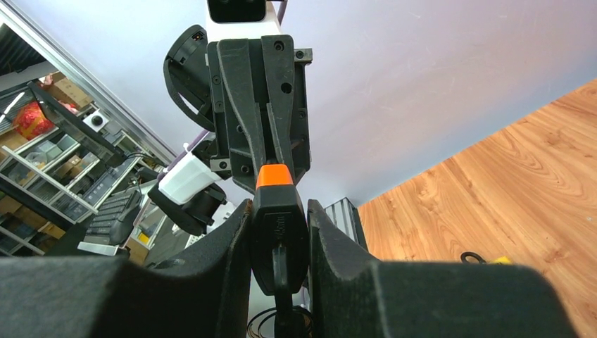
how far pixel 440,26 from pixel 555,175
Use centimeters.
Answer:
36.3 centimeters
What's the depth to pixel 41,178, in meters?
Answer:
3.670 meters
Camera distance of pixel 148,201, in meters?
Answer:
0.714 meters
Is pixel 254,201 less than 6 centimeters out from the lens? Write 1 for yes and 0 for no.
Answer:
0
